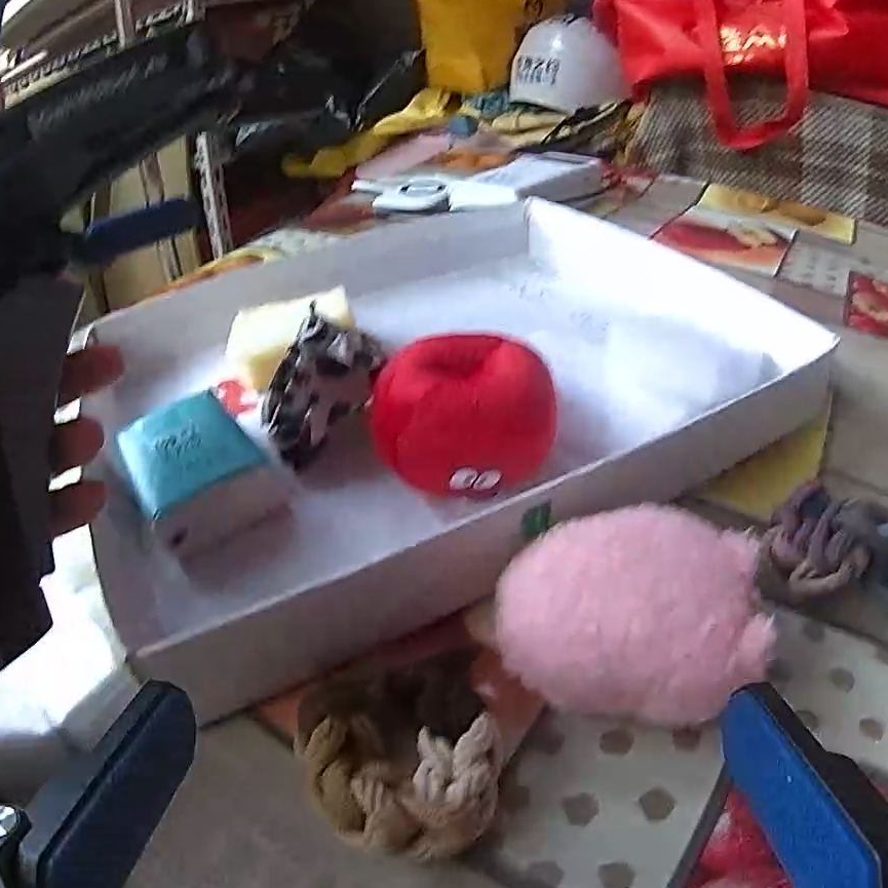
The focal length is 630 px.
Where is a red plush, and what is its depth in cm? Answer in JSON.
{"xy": [462, 416], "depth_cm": 19.9}
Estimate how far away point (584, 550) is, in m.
0.160
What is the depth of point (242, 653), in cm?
15.7
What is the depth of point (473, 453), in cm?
20.4
